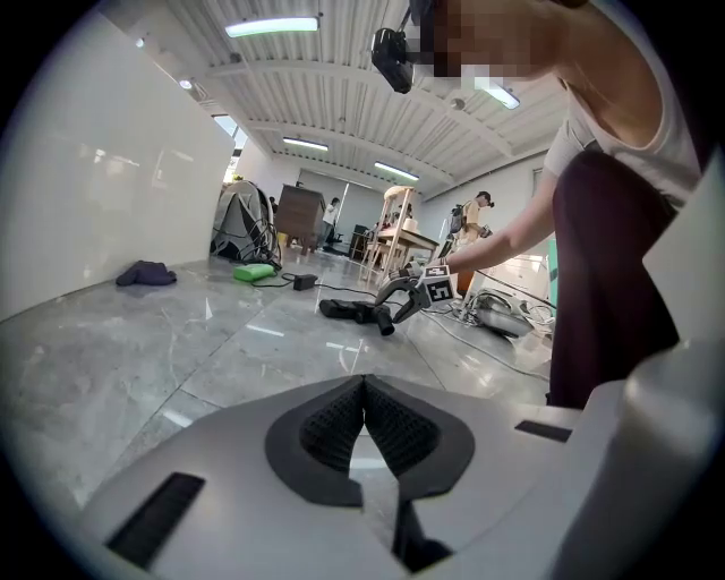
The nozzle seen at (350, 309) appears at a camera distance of 48 cm.
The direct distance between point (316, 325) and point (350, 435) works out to 34 cm.
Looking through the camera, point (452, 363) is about 40 cm away.
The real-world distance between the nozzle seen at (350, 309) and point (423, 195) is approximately 612 cm.
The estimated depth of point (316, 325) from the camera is 40 cm.
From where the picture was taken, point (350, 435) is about 8 cm away.
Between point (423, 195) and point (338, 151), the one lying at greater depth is point (423, 195).
